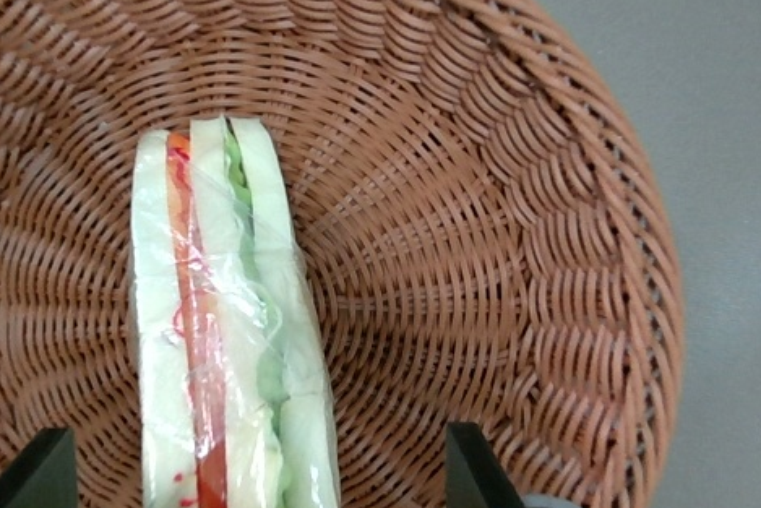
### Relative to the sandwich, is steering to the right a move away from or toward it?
away from

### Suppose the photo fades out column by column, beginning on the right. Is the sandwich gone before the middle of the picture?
no

